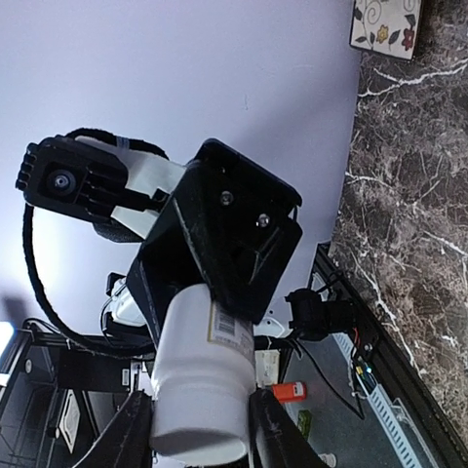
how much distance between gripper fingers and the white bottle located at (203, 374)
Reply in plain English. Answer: Straight-line range from the fingertips to the white bottle located at (203, 374): 0.6 in.
